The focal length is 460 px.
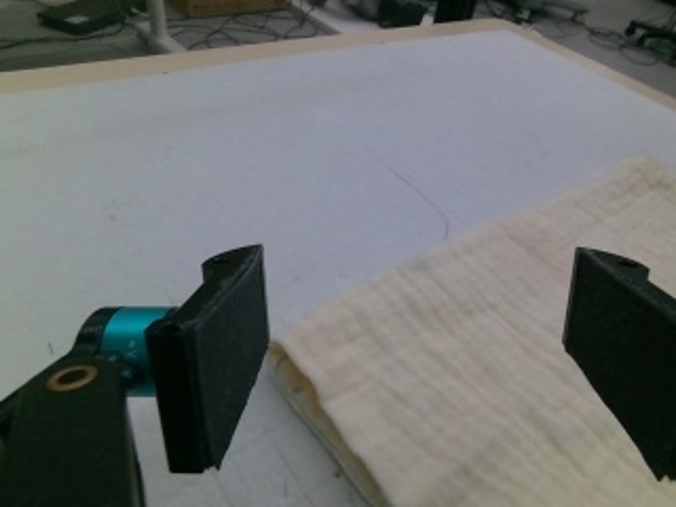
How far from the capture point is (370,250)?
0.225 metres

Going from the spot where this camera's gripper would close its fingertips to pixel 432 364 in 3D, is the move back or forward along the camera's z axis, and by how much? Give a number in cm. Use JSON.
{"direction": "forward", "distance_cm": 6.9}

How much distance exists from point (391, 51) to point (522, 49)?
163 millimetres

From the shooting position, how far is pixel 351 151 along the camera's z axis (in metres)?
0.287

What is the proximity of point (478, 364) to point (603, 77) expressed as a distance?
412 mm

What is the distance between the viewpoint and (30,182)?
0.231 meters

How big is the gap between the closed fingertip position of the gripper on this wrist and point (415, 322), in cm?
8.7

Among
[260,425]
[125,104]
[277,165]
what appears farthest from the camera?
[125,104]

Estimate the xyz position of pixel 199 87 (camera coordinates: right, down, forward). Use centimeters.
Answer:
(-9.4, -11.4, 32.1)

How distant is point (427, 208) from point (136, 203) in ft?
0.492

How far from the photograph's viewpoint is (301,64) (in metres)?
0.371

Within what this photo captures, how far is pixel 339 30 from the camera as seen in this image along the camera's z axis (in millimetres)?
2187

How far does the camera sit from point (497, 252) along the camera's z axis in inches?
9.20

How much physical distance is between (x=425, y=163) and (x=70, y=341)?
210mm

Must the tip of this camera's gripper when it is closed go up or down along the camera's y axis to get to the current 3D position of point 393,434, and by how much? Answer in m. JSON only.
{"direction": "down", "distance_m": 0.056}

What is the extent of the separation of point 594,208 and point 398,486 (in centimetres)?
21.5

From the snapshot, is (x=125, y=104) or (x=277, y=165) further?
(x=125, y=104)

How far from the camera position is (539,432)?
16.5 cm

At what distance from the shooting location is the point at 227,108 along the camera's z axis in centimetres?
30.5

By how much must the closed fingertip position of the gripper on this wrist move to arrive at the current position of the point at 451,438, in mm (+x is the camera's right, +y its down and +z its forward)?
(22, 58, 47)

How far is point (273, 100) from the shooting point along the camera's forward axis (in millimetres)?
321

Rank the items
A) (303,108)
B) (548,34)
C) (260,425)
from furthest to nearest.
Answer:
1. (548,34)
2. (303,108)
3. (260,425)

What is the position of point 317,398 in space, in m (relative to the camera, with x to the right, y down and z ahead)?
(-0.007, 0.052, 0.166)

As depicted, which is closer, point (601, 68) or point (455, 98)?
point (455, 98)

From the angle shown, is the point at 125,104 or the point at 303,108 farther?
the point at 303,108

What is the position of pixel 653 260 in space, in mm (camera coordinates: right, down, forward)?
(178, 4, 245)

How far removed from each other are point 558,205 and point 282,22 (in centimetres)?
230.9
